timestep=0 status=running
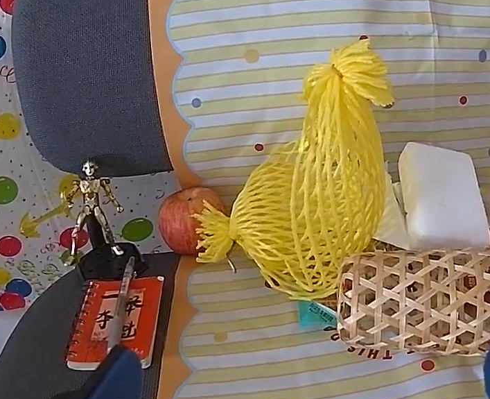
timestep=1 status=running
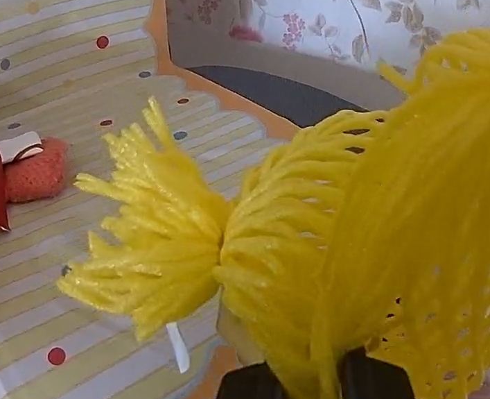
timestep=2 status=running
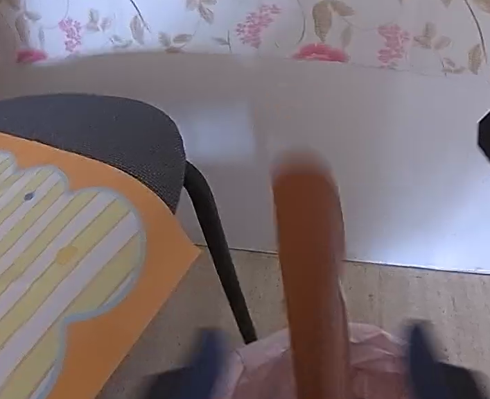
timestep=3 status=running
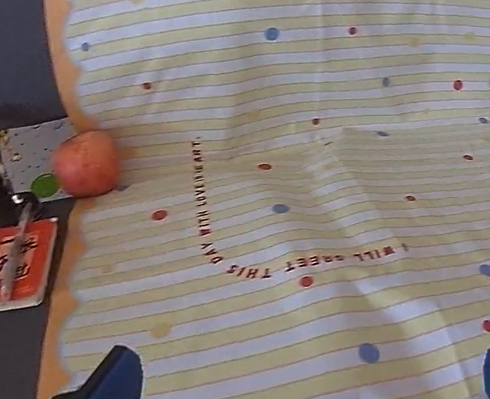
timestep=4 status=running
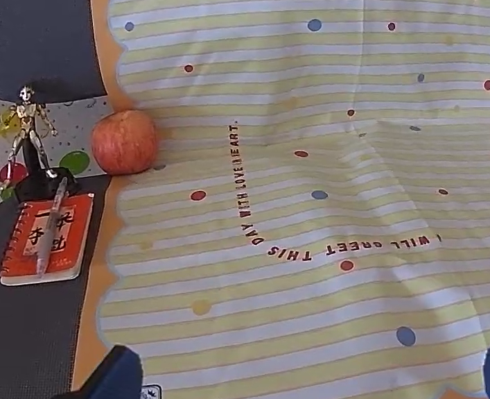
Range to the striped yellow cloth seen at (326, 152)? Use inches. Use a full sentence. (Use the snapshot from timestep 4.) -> The distance between the lens and the striped yellow cloth seen at (326, 152) is 18.8 in.
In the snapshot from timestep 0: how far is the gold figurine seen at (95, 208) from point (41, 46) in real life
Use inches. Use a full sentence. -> A straight line from point (41, 46) to the gold figurine seen at (95, 208) would be 7.5 in long.
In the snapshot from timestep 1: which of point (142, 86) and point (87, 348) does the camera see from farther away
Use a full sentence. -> Seen from the camera, of point (142, 86) and point (87, 348) the further one is point (142, 86).
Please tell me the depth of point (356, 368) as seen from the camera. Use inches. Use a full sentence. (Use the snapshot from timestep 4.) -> The distance from the camera to point (356, 368) comes out to 9.8 in.
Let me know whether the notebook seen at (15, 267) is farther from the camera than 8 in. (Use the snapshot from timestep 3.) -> Yes.
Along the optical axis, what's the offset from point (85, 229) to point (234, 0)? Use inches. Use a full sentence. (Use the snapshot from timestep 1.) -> Seen from the camera, point (234, 0) lies further off than point (85, 229) by about 18.5 in.
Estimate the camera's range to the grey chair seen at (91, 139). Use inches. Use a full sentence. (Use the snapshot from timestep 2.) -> Seen from the camera, the grey chair seen at (91, 139) lies at a depth of 12.7 in.
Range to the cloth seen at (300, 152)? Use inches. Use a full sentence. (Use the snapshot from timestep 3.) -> The distance between the lens and the cloth seen at (300, 152) is 19.5 in.
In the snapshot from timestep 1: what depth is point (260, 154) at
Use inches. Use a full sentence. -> The distance between the lens and point (260, 154) is 13.7 in.
